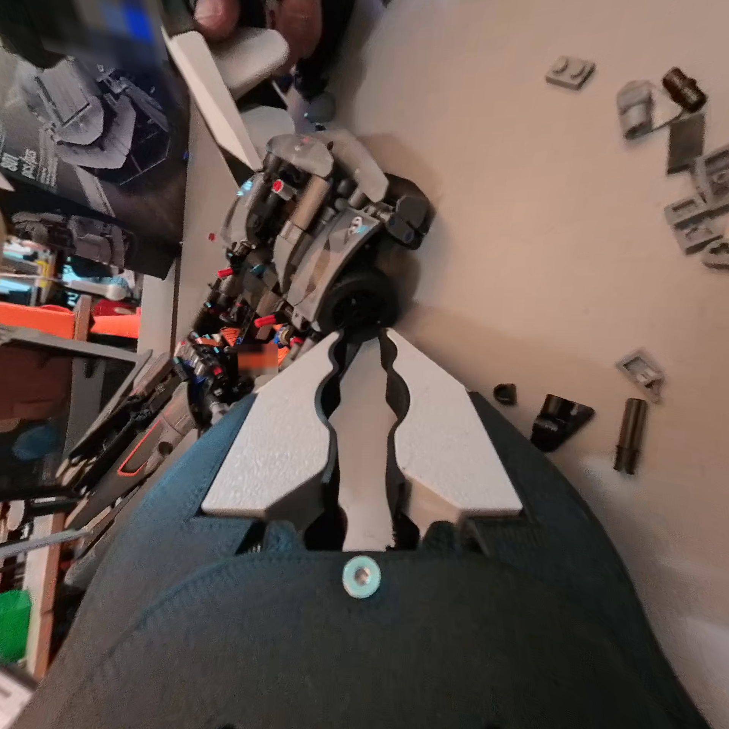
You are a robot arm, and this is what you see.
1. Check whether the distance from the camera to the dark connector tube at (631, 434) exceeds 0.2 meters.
no
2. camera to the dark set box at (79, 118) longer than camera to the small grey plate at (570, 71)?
yes
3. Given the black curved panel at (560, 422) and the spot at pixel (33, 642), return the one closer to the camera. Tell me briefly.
The black curved panel at (560, 422), it seems.
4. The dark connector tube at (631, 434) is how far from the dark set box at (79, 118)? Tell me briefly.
roughly 0.580 meters
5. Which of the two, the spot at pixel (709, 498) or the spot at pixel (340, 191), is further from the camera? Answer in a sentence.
The spot at pixel (340, 191) is the farther one.
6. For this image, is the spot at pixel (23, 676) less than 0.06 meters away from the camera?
no
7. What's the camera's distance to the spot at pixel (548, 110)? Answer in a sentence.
Its depth is about 0.129 meters.
